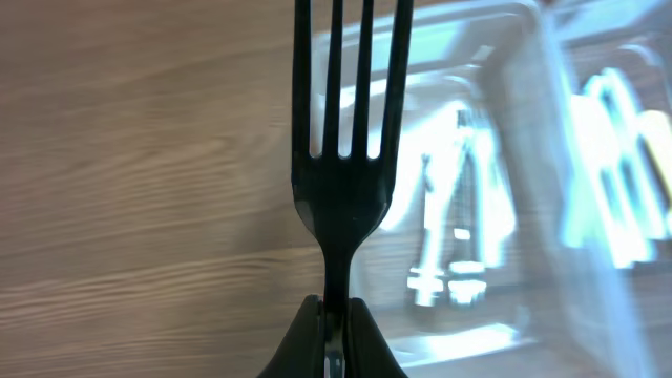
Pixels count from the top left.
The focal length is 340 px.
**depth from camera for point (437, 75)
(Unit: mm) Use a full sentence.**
Measured from the camera, point (437, 75) is 356 millimeters away.

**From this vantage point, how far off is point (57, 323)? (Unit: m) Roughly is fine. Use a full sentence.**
In this image, the depth of point (57, 323) is roughly 0.35 meters.

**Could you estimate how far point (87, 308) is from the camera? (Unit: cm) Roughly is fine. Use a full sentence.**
Point (87, 308) appears at a camera distance of 35 centimeters.

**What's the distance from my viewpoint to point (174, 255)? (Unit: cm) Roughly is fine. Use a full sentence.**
From the viewpoint of this photo, point (174, 255) is 35 centimeters away.

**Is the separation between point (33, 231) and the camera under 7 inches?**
No

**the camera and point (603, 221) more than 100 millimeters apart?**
Yes

